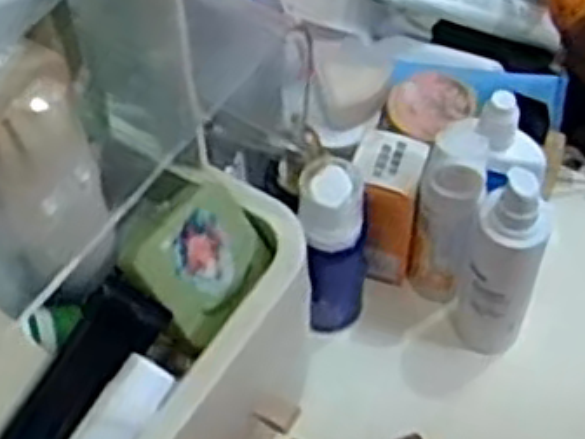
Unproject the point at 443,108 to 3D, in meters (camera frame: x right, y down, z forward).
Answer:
(0.095, -0.070, 0.671)

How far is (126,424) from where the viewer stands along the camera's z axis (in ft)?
1.563

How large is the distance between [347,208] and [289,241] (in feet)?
0.190

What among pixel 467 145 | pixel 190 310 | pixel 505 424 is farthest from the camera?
pixel 505 424

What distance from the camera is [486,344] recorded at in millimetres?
667

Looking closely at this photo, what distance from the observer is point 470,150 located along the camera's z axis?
0.583 m

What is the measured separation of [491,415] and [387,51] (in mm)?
268

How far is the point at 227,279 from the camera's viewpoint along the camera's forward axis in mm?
536

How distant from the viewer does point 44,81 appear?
17.62 inches

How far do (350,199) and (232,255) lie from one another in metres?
0.081

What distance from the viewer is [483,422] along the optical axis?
0.645 m

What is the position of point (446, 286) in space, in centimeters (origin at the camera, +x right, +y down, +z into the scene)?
(10.0, 4.4, 68.7)

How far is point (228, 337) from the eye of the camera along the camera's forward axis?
1.665 ft

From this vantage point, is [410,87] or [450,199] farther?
[410,87]

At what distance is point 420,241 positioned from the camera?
0.644 meters

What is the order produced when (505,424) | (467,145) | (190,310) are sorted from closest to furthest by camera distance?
(190,310) < (467,145) < (505,424)

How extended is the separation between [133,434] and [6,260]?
106 millimetres

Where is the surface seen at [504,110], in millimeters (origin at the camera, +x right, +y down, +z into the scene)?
(121, -62, 600)

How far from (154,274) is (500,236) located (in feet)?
0.617

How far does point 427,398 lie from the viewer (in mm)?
652

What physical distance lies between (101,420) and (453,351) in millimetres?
266

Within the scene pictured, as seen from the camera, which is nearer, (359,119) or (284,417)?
(284,417)
